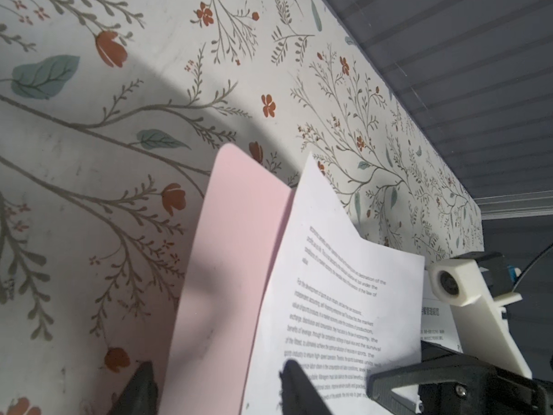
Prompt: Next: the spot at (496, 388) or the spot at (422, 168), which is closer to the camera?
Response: The spot at (496, 388).

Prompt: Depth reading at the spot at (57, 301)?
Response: 107 millimetres.

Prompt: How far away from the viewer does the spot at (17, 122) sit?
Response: 102 millimetres.

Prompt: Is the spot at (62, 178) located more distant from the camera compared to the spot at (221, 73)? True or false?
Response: False.

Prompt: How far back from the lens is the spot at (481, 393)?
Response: 257 millimetres.

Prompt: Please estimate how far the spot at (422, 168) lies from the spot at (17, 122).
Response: 498 millimetres.

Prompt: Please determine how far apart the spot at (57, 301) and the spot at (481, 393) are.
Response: 288 millimetres.

